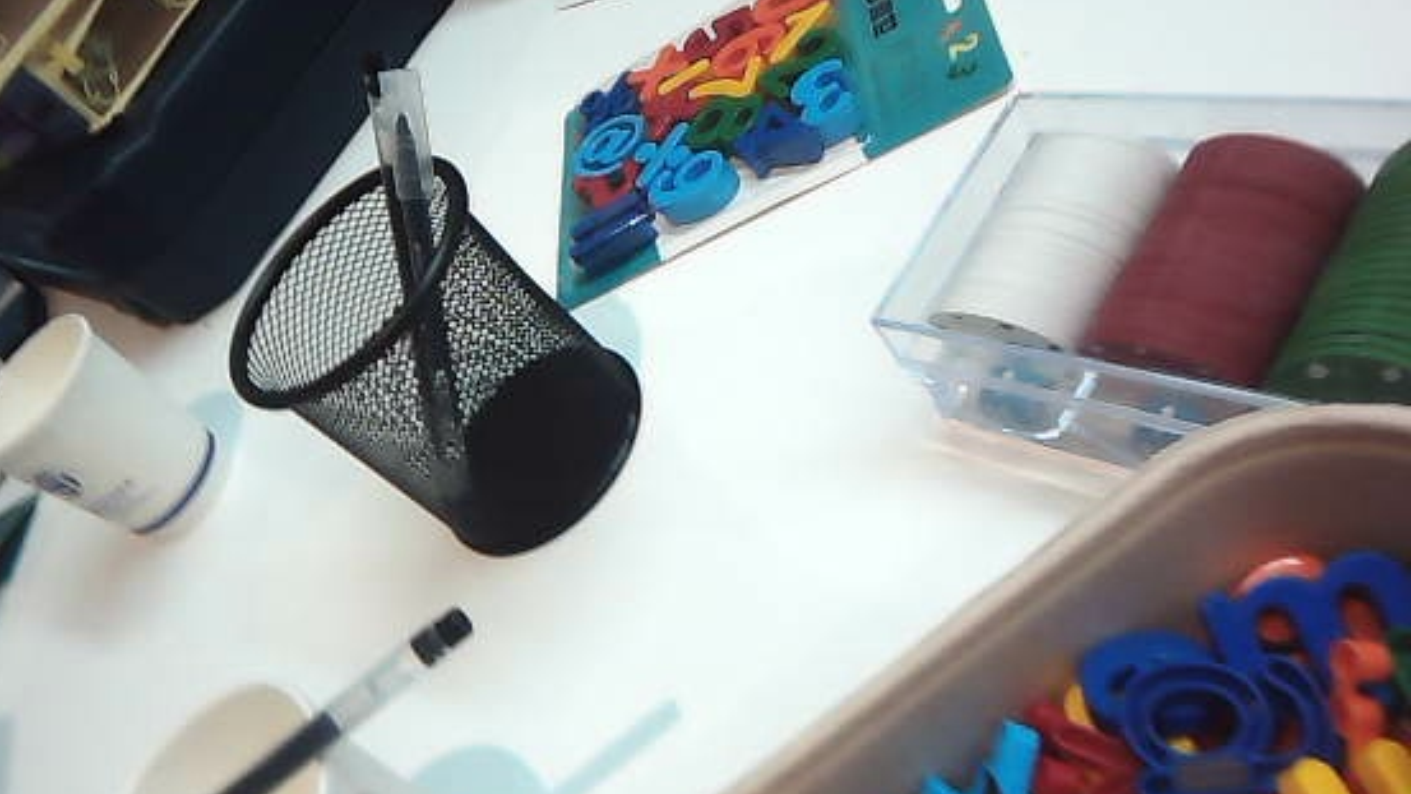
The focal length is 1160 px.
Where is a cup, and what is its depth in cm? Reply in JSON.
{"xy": [70, 419], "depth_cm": 45.7}
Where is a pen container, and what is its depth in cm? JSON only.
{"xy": [394, 328], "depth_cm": 30.5}
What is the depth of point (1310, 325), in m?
0.23
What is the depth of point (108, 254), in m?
0.60
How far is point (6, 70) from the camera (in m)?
0.57
